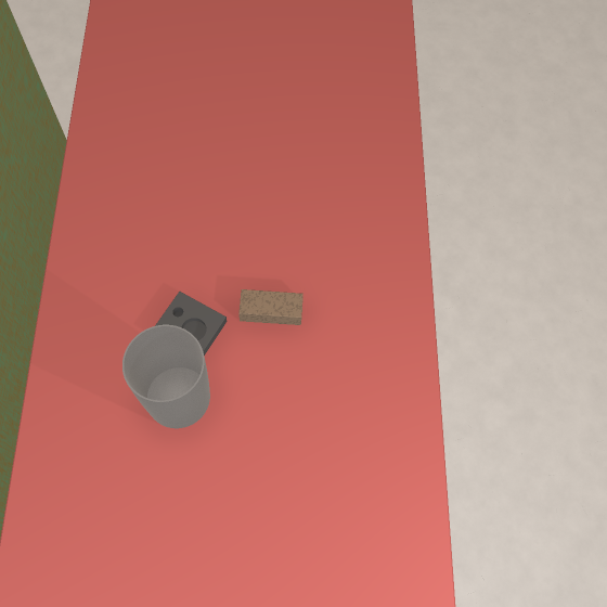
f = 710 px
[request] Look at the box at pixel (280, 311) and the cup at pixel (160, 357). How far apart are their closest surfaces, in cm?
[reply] 9.5
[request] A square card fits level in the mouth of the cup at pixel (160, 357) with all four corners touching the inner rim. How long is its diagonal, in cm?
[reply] 9.3
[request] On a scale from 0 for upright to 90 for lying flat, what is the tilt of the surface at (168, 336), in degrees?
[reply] 1
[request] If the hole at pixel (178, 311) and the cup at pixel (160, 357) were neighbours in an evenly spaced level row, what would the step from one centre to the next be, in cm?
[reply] 12.0
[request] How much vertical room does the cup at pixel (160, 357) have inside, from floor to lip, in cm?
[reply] 14.9
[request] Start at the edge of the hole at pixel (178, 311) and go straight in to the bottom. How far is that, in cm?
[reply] 1.8
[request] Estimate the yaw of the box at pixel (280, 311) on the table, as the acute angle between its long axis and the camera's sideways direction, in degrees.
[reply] 3
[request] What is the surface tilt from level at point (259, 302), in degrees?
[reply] 0
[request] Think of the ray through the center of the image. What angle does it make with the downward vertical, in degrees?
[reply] 23
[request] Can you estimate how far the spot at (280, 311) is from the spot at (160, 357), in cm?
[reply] 17.9
